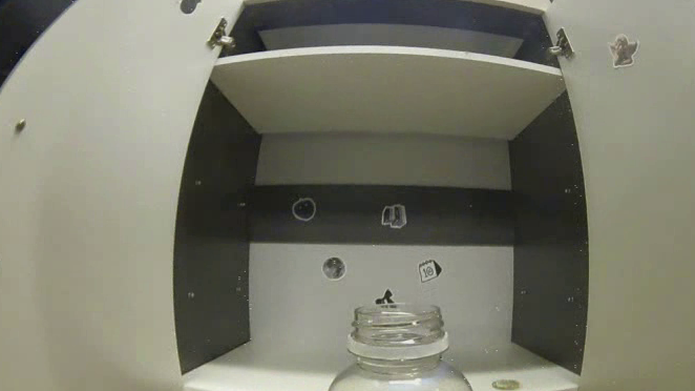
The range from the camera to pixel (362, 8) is 449 mm.
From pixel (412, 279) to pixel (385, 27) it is 483 mm.
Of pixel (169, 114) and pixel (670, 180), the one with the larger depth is pixel (169, 114).
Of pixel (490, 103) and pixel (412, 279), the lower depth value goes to pixel (490, 103).
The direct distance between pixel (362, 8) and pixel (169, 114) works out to 331 mm.
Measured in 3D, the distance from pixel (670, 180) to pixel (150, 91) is 452 mm.
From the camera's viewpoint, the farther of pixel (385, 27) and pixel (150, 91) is pixel (385, 27).
